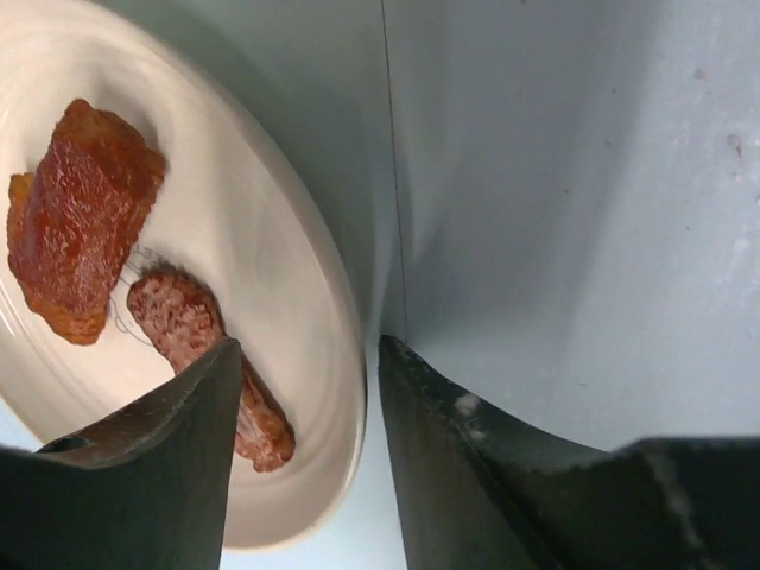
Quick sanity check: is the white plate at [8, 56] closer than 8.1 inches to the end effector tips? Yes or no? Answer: yes
